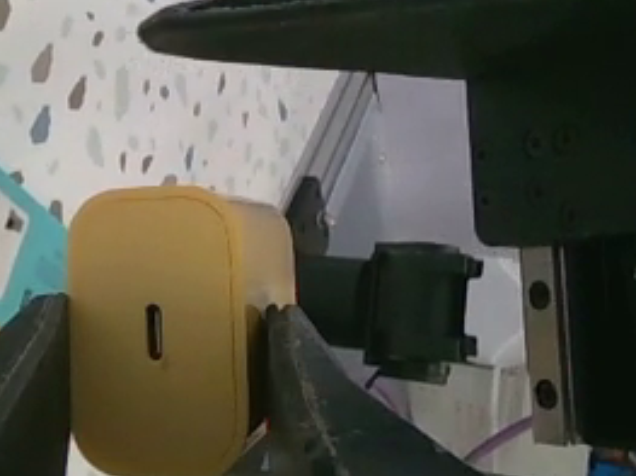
| point-to-point distance point 545,59–point 235,440 (mm) | 98 |
| farther from viewpoint point 37,467 vs point 545,59 | point 545,59 |
| point 117,172 z-depth (mm) | 461 |
| point 151,368–point 117,172 distance (mm) | 335 |
| camera-to-point 151,368 distance (mm) | 139 |
| closer to camera (point 559,213 vs point 189,450) | point 189,450 |
| lens-to-point 235,440 distance (mm) | 138 |
| estimated 3D distance, point 37,467 to point 559,213 (mm) | 122 |
